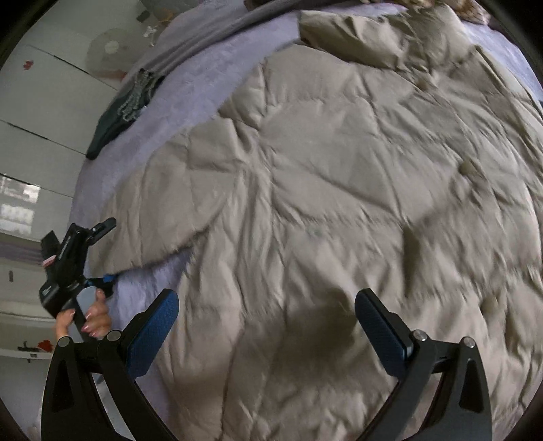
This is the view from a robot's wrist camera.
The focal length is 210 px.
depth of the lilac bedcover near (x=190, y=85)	31.8 cm.
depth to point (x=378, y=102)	14.3 cm.
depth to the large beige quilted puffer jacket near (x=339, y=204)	14.1 cm.
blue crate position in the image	Not visible.
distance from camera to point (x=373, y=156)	13.8 cm.
